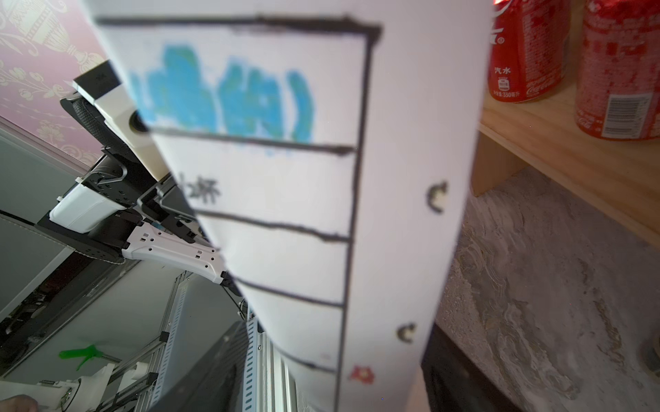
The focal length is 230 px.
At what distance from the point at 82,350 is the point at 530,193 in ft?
6.524

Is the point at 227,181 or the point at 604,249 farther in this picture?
the point at 604,249

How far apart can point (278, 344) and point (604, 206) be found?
0.802 ft

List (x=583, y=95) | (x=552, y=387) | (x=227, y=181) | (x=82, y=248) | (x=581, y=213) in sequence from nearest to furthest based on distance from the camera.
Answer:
(x=227, y=181), (x=583, y=95), (x=552, y=387), (x=581, y=213), (x=82, y=248)

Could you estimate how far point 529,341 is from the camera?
0.306 metres

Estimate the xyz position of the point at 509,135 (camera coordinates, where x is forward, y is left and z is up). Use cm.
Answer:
(23.9, -18.6, 6.4)

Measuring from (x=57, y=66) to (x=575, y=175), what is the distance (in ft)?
3.009

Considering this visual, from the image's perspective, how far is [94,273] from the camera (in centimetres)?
107.6

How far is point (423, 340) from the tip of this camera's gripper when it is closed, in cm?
4.1

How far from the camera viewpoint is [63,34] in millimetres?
493

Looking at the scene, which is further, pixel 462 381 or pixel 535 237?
pixel 535 237

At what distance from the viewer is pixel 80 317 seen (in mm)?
1092

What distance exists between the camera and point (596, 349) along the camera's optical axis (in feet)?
0.891

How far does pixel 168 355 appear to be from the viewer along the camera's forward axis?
0.747 meters

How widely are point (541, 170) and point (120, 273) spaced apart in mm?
1368

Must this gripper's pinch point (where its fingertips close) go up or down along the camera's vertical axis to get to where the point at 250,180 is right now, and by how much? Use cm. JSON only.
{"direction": "up", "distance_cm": 5.5}

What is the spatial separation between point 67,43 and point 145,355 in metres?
0.876

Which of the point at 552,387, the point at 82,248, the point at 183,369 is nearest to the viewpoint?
the point at 552,387

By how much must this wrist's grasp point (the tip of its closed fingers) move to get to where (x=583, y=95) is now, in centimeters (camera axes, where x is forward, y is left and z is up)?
(8.2, -19.4, 12.7)

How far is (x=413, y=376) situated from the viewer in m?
0.073

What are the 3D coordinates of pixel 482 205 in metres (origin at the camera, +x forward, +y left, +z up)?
(0.433, -0.284, -0.006)

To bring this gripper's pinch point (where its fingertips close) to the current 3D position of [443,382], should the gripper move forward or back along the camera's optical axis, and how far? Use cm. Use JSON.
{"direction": "back", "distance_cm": 2.1}

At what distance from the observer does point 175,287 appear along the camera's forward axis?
985 mm

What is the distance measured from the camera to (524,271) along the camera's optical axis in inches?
13.68

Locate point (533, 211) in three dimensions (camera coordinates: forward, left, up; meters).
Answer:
(0.381, -0.334, -0.014)

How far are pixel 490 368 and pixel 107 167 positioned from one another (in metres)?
0.552

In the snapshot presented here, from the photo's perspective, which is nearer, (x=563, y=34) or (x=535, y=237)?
(x=563, y=34)
